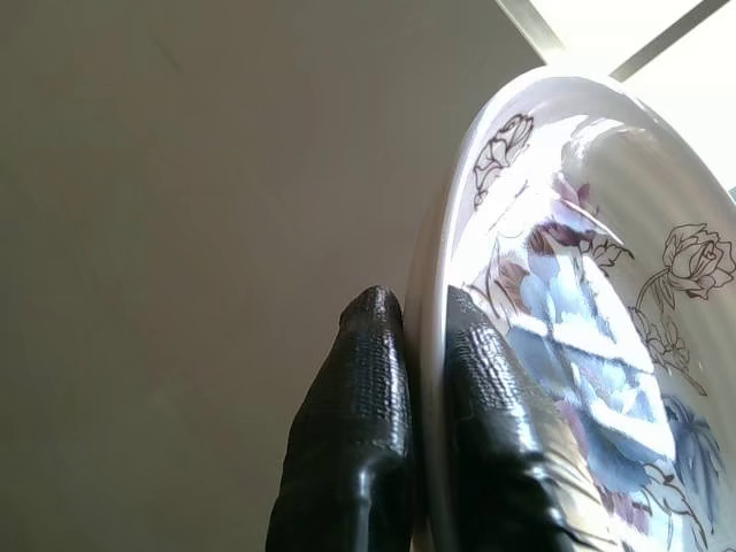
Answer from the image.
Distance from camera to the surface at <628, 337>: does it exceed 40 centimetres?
Nope.

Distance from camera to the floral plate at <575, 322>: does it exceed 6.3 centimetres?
Yep.

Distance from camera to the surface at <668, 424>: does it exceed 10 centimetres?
Yep.

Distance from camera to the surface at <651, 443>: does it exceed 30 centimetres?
Nope.

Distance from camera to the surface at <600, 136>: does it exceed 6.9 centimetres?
Yep.

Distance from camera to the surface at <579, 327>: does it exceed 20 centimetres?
Nope.

